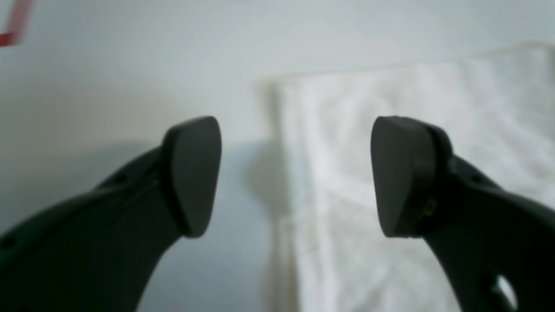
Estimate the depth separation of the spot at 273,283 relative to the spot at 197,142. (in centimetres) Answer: 6.3 cm
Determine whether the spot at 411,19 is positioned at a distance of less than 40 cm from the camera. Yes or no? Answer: Yes
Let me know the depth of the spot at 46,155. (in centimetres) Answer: 19.1 cm
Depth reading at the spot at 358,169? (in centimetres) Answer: 15.8 cm
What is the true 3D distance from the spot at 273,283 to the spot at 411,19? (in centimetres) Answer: 17.7 cm
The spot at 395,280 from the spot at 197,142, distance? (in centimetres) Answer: 12.6 cm
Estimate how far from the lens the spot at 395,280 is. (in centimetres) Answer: 14.7 cm
